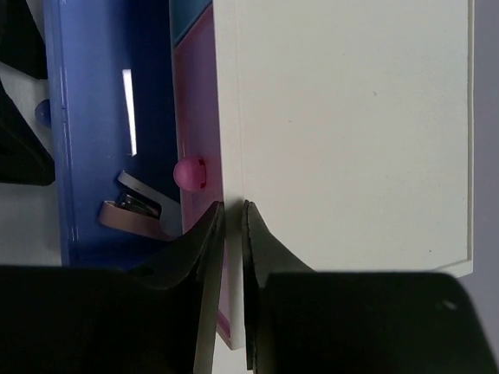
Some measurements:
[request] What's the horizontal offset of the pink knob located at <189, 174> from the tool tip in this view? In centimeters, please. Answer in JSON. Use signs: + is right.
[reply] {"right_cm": -2.3}
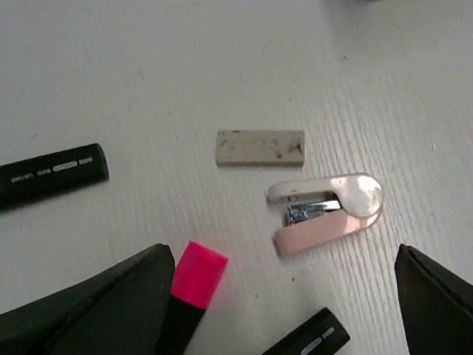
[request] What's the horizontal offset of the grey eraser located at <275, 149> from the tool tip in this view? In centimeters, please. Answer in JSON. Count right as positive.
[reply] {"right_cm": -1.1}
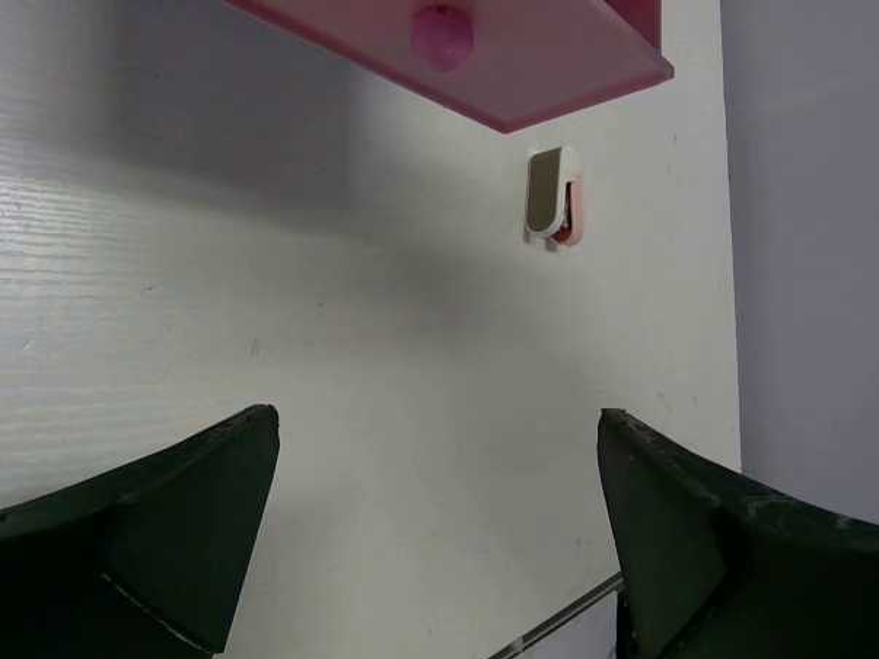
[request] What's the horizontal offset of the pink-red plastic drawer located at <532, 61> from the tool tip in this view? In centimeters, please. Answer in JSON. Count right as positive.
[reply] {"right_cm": 3.1}
